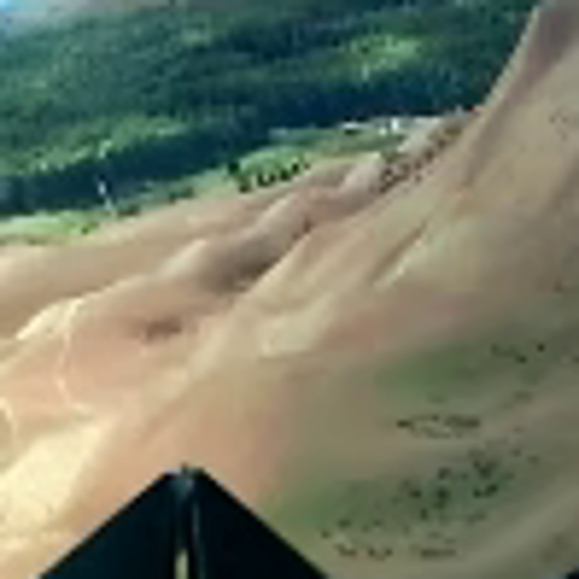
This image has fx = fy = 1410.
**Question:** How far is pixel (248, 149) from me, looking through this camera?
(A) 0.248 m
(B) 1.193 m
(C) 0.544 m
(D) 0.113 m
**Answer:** C

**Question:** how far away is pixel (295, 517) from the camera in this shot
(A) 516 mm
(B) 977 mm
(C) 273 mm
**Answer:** A

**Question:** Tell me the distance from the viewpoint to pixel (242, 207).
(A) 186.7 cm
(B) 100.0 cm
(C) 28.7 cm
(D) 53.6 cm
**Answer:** D

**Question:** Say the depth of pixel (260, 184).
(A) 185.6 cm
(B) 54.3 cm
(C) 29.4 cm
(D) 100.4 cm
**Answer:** B

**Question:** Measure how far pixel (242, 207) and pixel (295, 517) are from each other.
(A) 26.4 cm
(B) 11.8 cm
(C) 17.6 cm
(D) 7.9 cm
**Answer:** B

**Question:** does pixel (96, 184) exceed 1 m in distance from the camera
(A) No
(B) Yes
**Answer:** A

